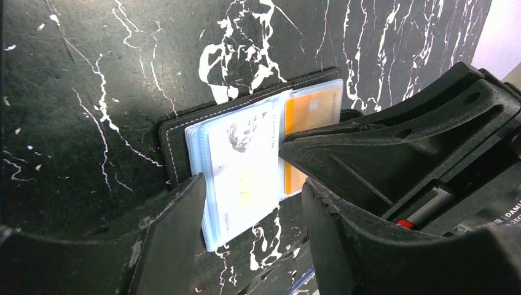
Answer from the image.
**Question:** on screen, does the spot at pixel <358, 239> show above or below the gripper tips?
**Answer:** The spot at pixel <358, 239> appears below the gripper tips in the image.

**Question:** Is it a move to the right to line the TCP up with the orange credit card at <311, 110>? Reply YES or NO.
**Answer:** YES

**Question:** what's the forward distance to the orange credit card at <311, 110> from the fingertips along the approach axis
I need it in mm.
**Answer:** 69 mm from the fingertips.

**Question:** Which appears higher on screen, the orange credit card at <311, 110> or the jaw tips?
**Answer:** In the image, the orange credit card at <311, 110> appears higher than the jaw tips.

